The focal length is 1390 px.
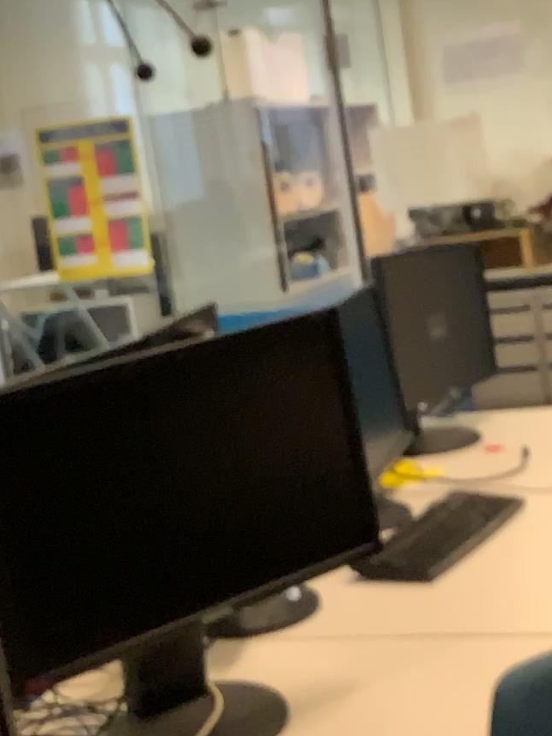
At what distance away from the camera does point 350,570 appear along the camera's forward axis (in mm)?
2389

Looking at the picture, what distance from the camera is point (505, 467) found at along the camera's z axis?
293 centimetres

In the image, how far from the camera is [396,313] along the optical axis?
3.21 m

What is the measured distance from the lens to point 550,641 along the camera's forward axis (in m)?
2.03

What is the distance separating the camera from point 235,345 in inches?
73.3

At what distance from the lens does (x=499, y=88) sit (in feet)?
15.3

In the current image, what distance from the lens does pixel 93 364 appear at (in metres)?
1.80
